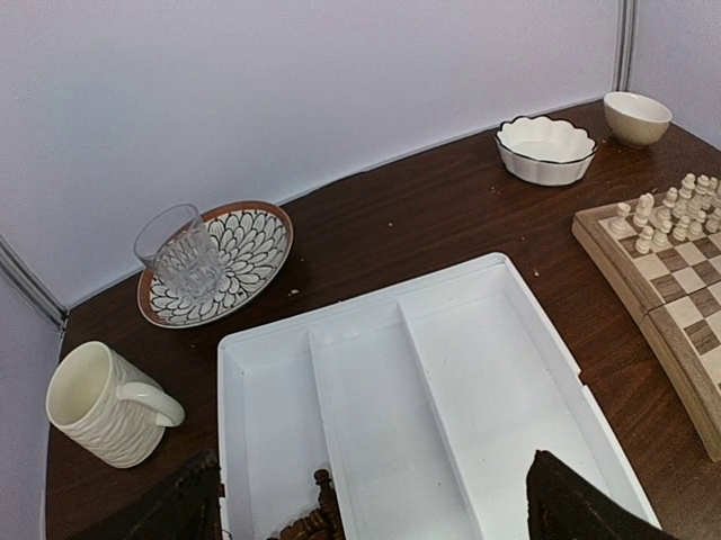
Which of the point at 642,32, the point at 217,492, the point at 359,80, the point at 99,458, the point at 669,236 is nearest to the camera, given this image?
the point at 217,492

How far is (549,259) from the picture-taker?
14.32 inches

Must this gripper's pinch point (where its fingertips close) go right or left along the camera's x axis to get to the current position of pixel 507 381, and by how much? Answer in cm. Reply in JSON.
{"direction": "right", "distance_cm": 10.8}

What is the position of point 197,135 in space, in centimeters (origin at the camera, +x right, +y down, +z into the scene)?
(-23.0, -19.3, 44.2)

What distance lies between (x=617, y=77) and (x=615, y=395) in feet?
2.43

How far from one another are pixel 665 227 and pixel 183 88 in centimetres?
57.3

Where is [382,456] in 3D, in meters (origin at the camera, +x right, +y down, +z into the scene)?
(0.008, 0.131, 0.263)

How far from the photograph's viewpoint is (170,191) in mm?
472

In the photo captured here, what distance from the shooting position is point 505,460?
0.790ft

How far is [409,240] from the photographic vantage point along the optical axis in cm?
42.2

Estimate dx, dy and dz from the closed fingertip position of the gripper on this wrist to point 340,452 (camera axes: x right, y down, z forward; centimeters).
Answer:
(-2.5, 7.9, 17.7)

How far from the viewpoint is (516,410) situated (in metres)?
0.27

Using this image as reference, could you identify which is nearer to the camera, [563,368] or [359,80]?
[563,368]

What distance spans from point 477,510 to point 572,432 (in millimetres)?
92

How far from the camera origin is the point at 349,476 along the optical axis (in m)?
0.26

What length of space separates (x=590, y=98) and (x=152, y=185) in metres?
0.83

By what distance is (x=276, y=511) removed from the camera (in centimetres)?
24.3

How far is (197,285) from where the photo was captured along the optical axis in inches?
15.22

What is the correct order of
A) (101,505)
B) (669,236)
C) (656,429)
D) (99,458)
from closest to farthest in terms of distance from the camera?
(656,429) → (101,505) → (99,458) → (669,236)

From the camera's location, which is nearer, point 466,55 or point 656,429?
point 656,429

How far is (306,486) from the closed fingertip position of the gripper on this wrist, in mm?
198

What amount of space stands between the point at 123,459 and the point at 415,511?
26.0 centimetres

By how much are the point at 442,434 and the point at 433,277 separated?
13.3 cm

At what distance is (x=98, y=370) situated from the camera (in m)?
0.29

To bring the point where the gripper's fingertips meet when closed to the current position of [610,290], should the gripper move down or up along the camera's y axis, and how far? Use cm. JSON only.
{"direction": "up", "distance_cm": 4.3}

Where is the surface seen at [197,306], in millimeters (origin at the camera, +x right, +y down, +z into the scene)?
(-198, 29, 401)

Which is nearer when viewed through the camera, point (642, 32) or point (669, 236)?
point (669, 236)
